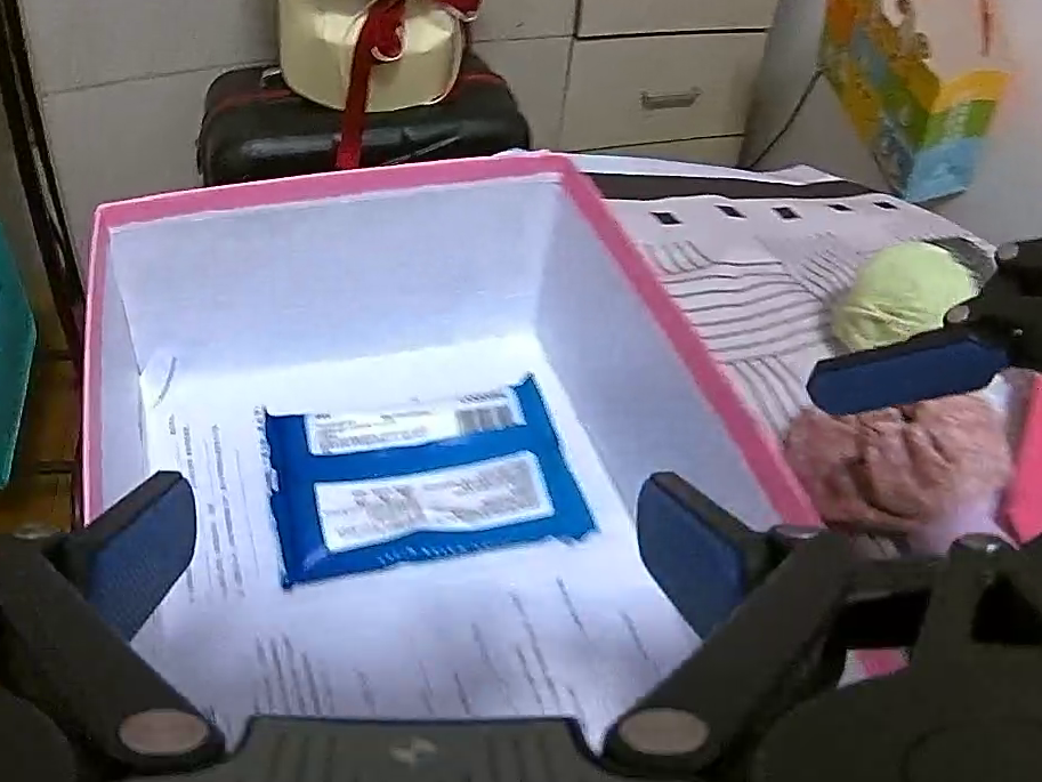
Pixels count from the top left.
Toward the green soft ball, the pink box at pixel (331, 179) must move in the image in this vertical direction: down.
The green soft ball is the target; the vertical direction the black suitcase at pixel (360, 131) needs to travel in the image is down.
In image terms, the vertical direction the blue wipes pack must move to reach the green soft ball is up.
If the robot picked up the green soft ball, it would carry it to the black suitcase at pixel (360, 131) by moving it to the left in the frame.
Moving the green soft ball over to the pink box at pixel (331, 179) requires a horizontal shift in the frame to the left.
